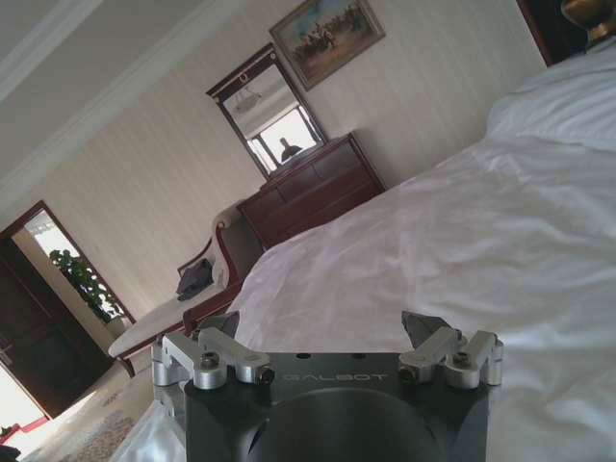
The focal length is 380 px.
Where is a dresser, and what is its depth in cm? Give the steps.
Location: (323, 183)
Edge pixels: (249, 224), (367, 159)
Apparent size = √((367 − 249)² + (224 − 159)²) = 135 px
Actual size ≈ 114.4 cm
Depth = focal length × actual size / apparent size = 380 × 114.4 / 135 = 322.0 cm
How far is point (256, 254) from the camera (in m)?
3.585
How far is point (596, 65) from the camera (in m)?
0.964
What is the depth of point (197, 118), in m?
3.583
